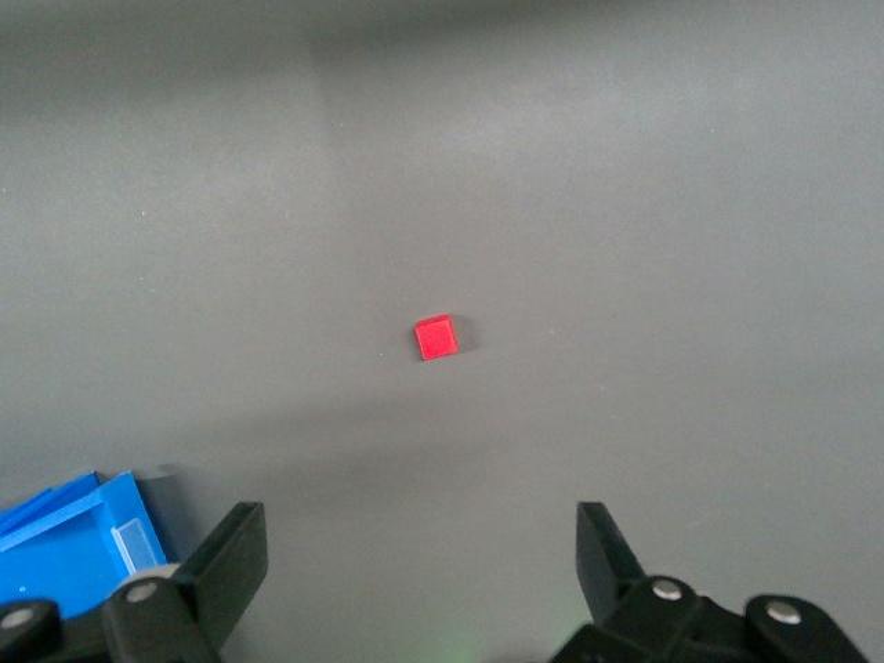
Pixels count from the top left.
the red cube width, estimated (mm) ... 39
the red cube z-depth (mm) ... 579
